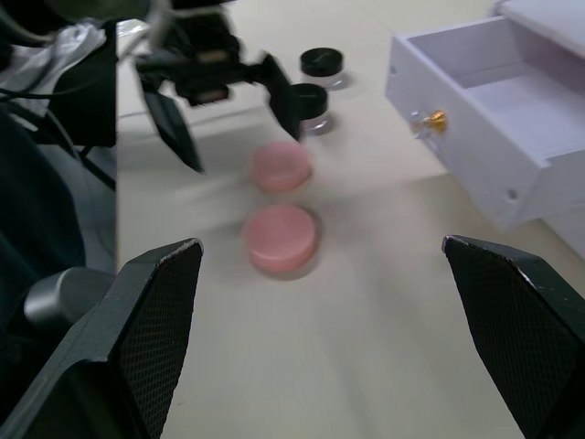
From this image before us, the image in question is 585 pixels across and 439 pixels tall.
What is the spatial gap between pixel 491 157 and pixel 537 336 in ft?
0.466

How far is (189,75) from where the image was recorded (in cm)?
25.6

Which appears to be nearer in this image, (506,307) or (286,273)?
(506,307)

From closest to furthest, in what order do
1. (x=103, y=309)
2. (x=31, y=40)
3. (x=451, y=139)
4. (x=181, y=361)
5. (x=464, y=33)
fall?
(x=103, y=309), (x=181, y=361), (x=451, y=139), (x=464, y=33), (x=31, y=40)

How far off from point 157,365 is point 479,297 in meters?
0.073

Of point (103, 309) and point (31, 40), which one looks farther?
point (31, 40)

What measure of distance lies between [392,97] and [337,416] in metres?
0.220

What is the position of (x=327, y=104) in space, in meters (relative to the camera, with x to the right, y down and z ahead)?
(0.036, -0.115, 0.377)

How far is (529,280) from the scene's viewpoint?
68mm

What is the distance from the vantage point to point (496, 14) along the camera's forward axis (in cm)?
26.5

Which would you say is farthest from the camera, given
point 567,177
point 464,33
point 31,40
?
point 31,40

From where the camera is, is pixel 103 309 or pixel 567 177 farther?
pixel 567 177

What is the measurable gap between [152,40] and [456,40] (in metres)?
0.219

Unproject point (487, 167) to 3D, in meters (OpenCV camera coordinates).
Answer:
(0.103, -0.025, 0.189)

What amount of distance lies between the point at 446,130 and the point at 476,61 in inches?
3.91

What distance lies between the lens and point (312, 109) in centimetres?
36.8

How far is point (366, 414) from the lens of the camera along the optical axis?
0.644ft

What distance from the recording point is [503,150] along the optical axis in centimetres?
17.6

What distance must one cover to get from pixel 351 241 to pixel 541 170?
5.66 inches

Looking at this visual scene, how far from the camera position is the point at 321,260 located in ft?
0.883

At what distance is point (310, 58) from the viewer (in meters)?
0.437

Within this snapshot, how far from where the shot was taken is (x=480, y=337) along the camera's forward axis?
8.6cm

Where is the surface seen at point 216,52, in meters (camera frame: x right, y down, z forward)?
(-0.054, -0.114, 0.253)
